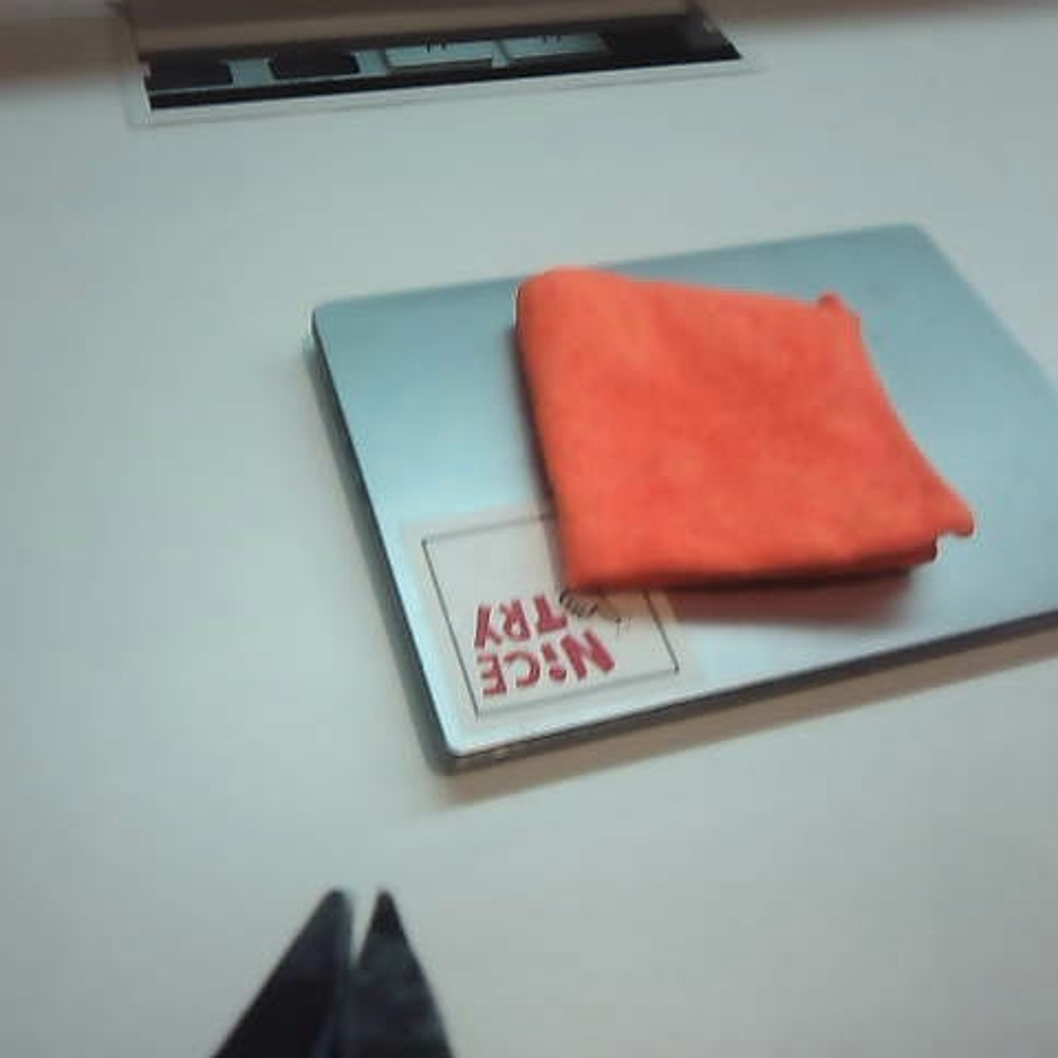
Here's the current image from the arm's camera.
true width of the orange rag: 15.5cm
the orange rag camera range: 40.7cm
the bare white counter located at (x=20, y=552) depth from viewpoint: 38.7cm
